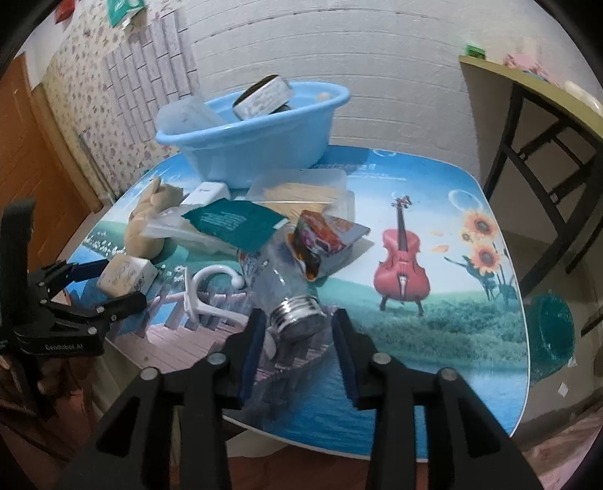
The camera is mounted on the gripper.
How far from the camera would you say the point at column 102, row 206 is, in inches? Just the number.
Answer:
59.4
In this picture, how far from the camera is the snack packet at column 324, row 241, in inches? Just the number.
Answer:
6.3
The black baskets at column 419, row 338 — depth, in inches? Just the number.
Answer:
No black baskets in this image.
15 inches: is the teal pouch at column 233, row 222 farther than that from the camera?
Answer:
Nope.
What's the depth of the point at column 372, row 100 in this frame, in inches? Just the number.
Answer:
23.1
